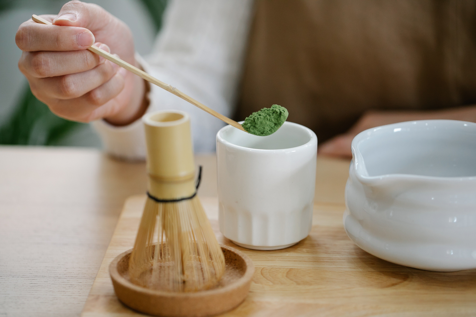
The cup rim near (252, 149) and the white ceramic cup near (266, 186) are 27 mm apart.
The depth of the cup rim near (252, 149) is 374 mm.
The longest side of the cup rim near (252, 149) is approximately 68 mm.
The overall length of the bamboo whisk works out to 108 mm.
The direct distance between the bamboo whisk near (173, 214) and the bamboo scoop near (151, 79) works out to 85 mm.
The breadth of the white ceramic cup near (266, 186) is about 65 mm.
